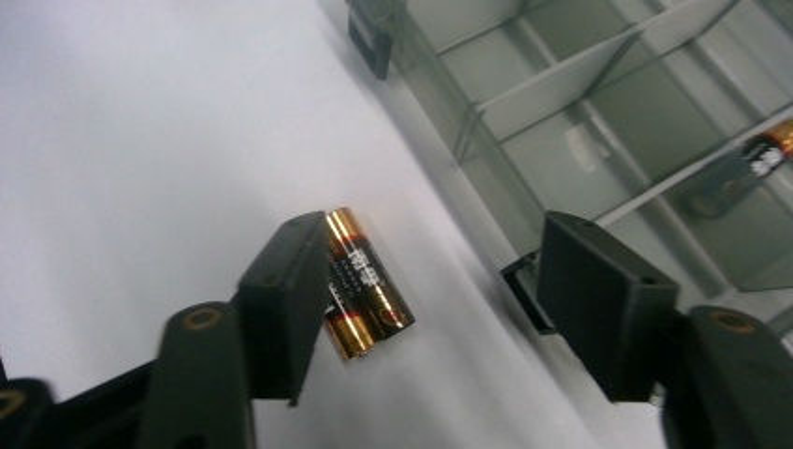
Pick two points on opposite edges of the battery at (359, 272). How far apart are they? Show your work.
Physical span ~ 4.8 cm
Edges: (327, 216), (395, 332)
Apparent span = sqrt((395 - 327)**2 + (332 - 216)**2) = 134 px
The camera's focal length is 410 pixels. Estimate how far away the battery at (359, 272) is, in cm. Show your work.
Distance = focal length * physical span / apparent span = 410 * 4.8 / 134 = 14.7 cm
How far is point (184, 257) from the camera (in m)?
0.158
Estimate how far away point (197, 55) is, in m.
0.181
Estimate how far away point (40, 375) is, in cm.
14.7
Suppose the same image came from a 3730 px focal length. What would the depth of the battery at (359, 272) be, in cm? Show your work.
Distance = focal length * physical span / apparent span = 3730 * 4.8 / 134 = 133.6 cm
